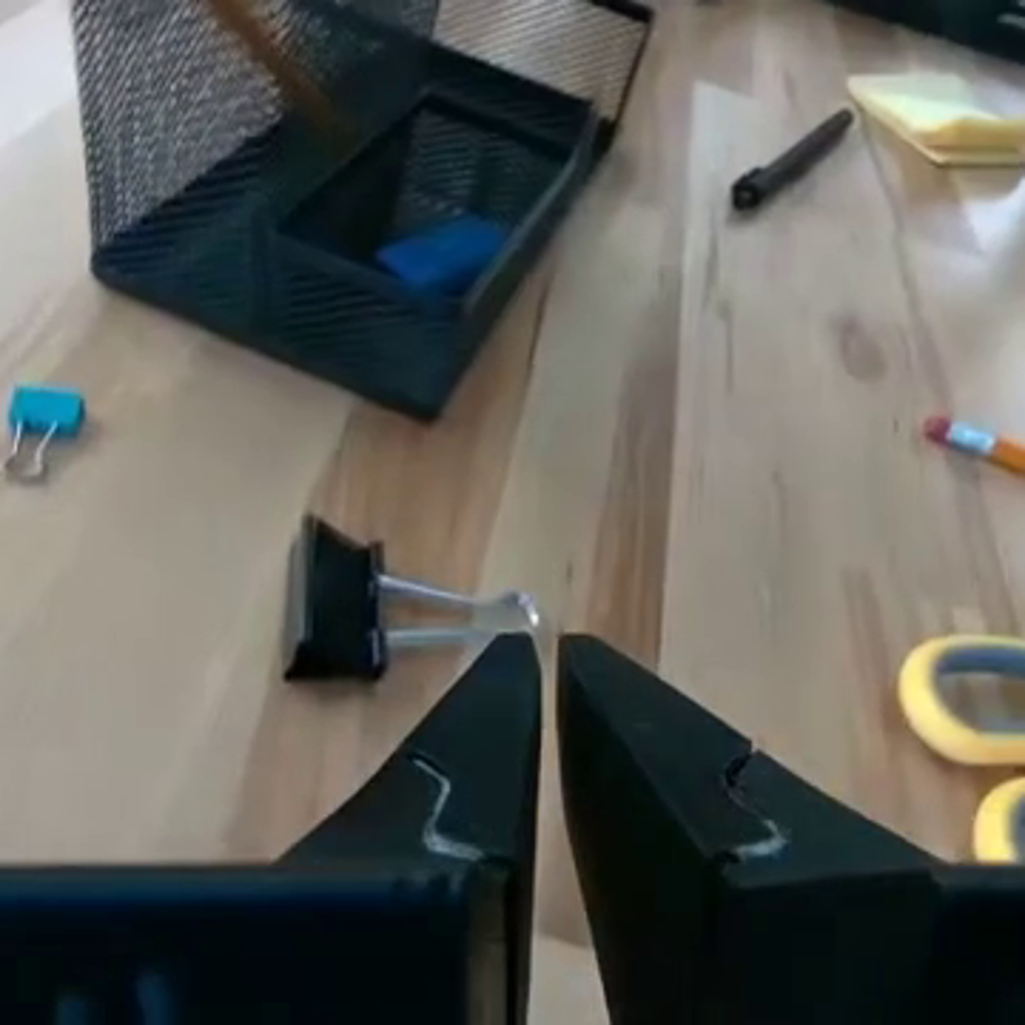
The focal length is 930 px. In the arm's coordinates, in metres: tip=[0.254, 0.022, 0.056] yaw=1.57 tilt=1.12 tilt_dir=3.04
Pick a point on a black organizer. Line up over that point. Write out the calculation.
Black organizer: at (508, 101)
Going straight down, the gripper lands at: (440, 933)
Gap right in the image ≈ 0.010 m
Gap up in the image ≈ 0.285 m
Image right, in the arm's axes = (cos(yaw), sin(yaw)) = (cos(1.57), sin(1.57)) = (0.001, 1.000)
Image up, in the arm's axes = (-sin(yaw), cos(yaw)) = (-1.000, 0.001)
Move = gap right * image right + gap up * image up = 0.010 * (0.001, 1.000) + 0.285 * (-1.000, 0.001) = (-0.285, 0.010) m
New position = tip + move = (0.254, 0.022) + (-0.285, 0.010) = (-0.031, 0.032) m
Distance to move = sqrt((-0.285)^2 + 0.010^2) = 0.285 m
Lined up to begin with (within 0.02 m)? 0.285 >= 0.02, so no
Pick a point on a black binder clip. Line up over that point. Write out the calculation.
Black binder clip: at (337, 639)
Going straight down, the gripper lands at: (440, 933)
Gap right in the image ≈ -0.026 m
Gap up in the image ≈ 0.054 m
Image right, in the arm's axes = (cos(yaw), sin(yaw)) = (cos(1.57), sin(1.57)) = (0.001, 1.000)
Image up, in the arm's axes = (-sin(yaw), cos(yaw)) = (-1.000, 0.001)
Move = gap right * image right + gap up * image up = -0.026 * (0.001, 1.000) + 0.054 * (-1.000, 0.001) = (-0.054, -0.026) m
New position = tip + move = (0.254, 0.022) + (-0.054, -0.026) = (0.200, -0.004) m
Distance to move = sqrt((-0.054)^2 + (-0.026)^2) = 0.060 m
Lined up to begin with (within 0.02 m)? 0.060 >= 0.02, so no
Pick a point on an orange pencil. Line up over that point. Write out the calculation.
Orange pencil: at (969, 439)
Going straight down, the gripper lands at: (440, 933)
Gap right in the image ≈ 0.169 m
Gap up in the image ≈ 0.165 m
Image right, in the arm's axes = (cos(yaw), sin(yaw)) = (cos(1.57), sin(1.57)) = (0.001, 1.000)
Image up, in the arm's axes = (-sin(yaw), cos(yaw)) = (-1.000, 0.001)
Move = gap right * image right + gap up * image up = 0.169 * (0.001, 1.000) + 0.165 * (-1.000, 0.001) = (-0.165, 0.169) m
New position = tip + move = (0.254, 0.022) + (-0.165, 0.169) = (0.089, 0.191) m
Distance to move = sqrt((-0.165)^2 + 0.169^2) = 0.236 m
Lined up to begin with (within 0.02 m)? 0.236 >= 0.02, so no
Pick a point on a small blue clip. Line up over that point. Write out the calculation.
Small blue clip: at (46, 414)
Going straight down, the gripper lands at: (440, 933)
Gap right in the image ≈ -0.102 m
Gap up in the image ≈ 0.109 m
Image right, in the arm's axes = (cos(yaw), sin(yaw)) = (cos(1.57), sin(1.57)) = (0.001, 1.000)
Image up, in the arm's axes = (-sin(yaw), cos(yaw)) = (-1.000, 0.001)
Move = gap right * image right + gap up * image up = -0.102 * (0.001, 1.000) + 0.109 * (-1.000, 0.001) = (-0.109, -0.102) m
New position = tip + move = (0.254, 0.022) + (-0.109, -0.102) = (0.145, -0.080) m
Distance to move = sqrt((-0.109)^2 + (-0.102)^2) = 0.149 m
Lined up to begin with (within 0.02 m)? 0.149 >= 0.02, so no
